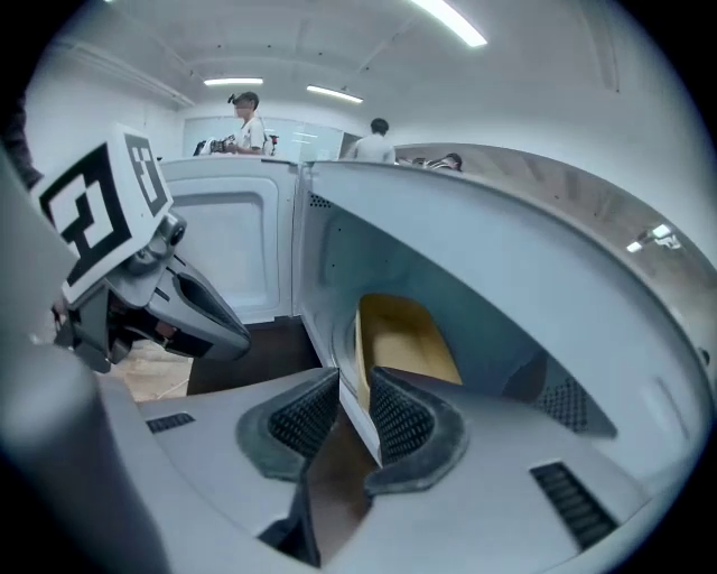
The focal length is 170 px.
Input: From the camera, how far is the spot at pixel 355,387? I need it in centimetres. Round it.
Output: 18 cm or so.
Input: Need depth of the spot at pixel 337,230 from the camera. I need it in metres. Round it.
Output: Close to 0.25 m.
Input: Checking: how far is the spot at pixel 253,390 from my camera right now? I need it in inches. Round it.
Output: Around 3 in.
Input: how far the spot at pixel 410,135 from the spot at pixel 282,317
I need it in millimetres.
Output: Roughly 4483 mm in a straight line.
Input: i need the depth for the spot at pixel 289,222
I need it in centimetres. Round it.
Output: Close to 19 cm.
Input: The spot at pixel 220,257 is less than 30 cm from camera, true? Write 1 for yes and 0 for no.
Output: 1
